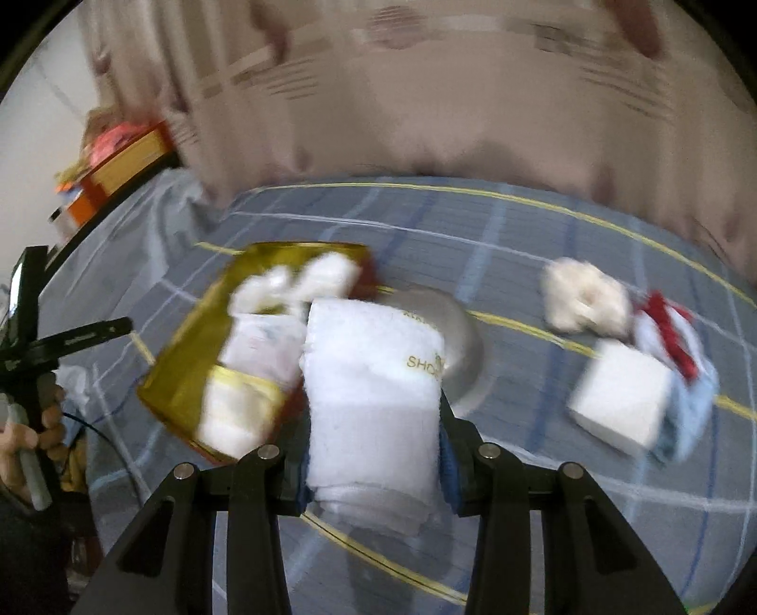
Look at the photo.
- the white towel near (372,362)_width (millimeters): 43
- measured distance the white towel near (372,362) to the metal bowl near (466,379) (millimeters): 127
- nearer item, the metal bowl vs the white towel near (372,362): white towel
